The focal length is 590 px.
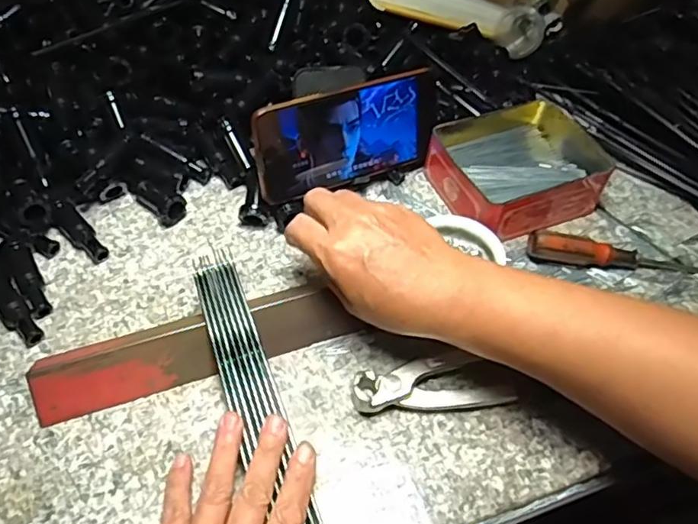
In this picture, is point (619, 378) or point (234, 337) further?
point (234, 337)

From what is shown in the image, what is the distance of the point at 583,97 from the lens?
1.942 ft

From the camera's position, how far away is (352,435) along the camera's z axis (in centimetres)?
37.9

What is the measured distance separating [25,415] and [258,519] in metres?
0.173

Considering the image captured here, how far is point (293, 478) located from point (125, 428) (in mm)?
117

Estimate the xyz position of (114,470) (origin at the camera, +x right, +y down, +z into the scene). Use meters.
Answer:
(-0.141, 0.125, 0.354)

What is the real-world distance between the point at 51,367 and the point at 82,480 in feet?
0.232

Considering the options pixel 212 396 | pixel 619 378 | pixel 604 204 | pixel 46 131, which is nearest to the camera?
pixel 619 378

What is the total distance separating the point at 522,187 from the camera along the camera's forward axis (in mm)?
496

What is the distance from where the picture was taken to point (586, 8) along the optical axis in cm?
68.1

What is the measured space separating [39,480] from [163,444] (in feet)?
0.241

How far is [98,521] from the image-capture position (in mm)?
337

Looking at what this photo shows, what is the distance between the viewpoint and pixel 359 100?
46.6 centimetres

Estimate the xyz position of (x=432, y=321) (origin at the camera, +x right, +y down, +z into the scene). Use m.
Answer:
(0.049, 0.035, 0.356)

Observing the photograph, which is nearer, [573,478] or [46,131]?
[573,478]

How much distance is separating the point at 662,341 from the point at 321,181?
10.50 inches

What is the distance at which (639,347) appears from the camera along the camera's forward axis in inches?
12.30

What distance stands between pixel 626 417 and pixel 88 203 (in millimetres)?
420

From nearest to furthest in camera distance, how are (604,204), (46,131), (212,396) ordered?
(212,396) < (46,131) < (604,204)

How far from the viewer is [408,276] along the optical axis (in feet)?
1.177

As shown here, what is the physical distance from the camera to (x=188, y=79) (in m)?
0.488

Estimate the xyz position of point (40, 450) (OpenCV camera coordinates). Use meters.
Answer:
(-0.190, 0.115, 0.359)

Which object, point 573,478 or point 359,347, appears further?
point 359,347
